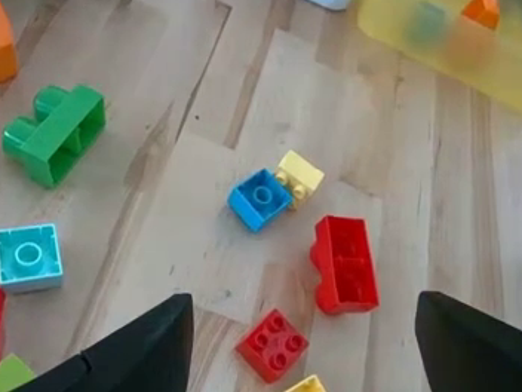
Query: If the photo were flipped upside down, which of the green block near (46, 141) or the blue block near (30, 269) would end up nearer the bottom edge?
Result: the green block
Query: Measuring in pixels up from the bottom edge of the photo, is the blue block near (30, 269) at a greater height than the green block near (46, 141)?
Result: no
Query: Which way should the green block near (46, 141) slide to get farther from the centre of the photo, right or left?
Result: left
